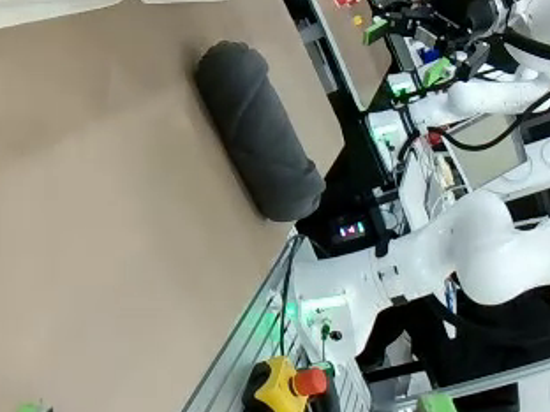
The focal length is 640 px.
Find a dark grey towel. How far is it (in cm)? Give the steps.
Location: (284, 183)
Edge pixels: (217, 46), (300, 217)
Size in the image = √((300 − 217)² + (217 − 46)²) = 190 px
Physical size ≈ 21.0 cm
Distance = focal length × physical size ÷ size in the image = 640 × 21.0 ÷ 190 = 70.7 cm
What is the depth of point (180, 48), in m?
0.681
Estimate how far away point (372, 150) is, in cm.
202.7
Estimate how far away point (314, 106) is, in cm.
107.3
